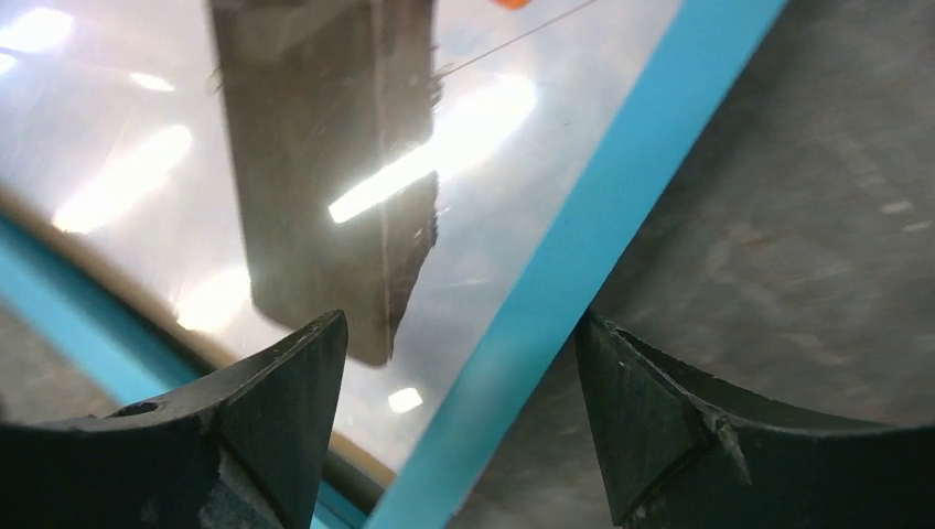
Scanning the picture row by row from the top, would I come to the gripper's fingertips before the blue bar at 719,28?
no
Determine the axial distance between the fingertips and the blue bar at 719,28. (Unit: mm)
36 mm
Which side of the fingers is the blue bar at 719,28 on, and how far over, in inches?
right by 2.5 in
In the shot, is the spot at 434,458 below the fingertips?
yes
